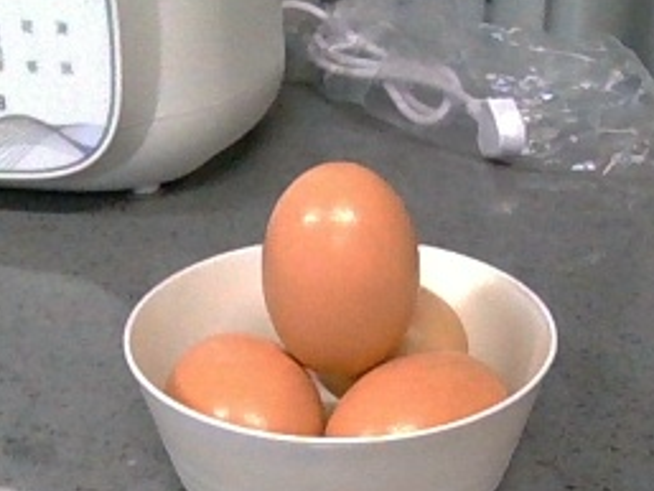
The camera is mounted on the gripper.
How much extra distance from the camera does pixel column 477, row 31 have compared with pixel column 97, row 118? [millimetres]
116
white bowl visible? Answer yes or no.
Yes
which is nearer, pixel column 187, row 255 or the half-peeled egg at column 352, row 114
No half-peeled egg in this image
egg visible? Answer yes or no.
Yes
What's the depth to pixel column 24, row 212? [millimetres]
494
